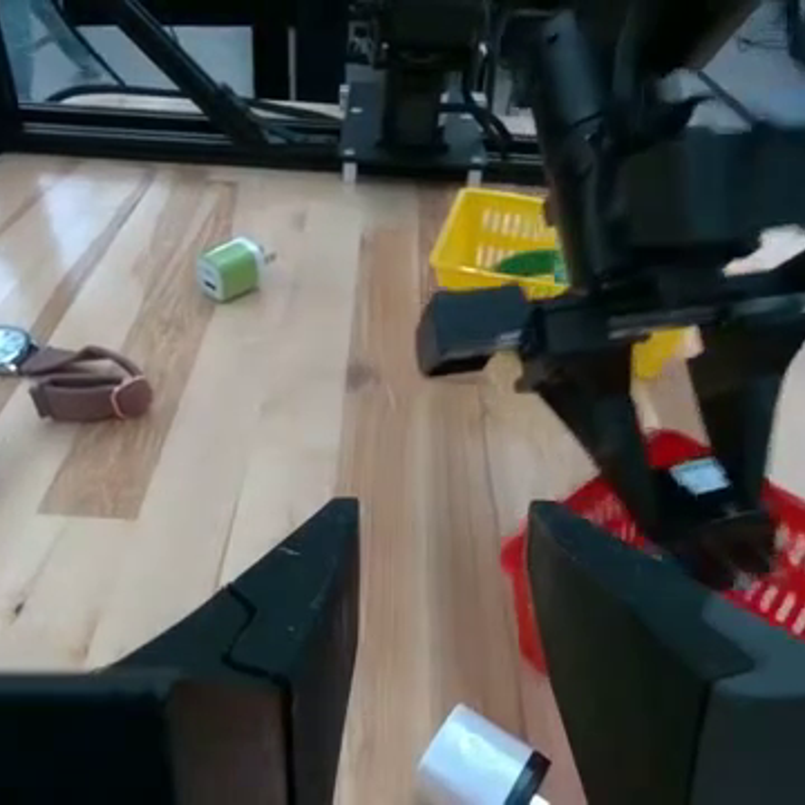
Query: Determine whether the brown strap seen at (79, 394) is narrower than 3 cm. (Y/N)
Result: N.
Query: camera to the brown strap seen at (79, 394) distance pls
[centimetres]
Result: Around 36 cm.
